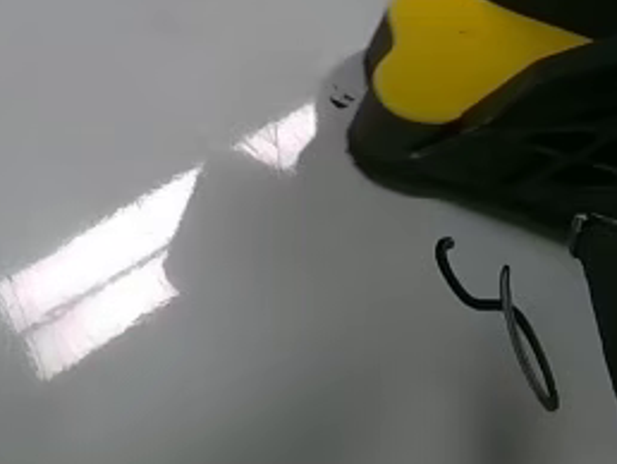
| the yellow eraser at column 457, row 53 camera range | 0.168m |
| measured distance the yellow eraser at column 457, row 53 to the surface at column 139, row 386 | 0.080m |
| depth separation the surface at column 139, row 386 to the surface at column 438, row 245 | 0.029m |
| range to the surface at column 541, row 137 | 0.153m |
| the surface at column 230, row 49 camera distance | 0.195m |
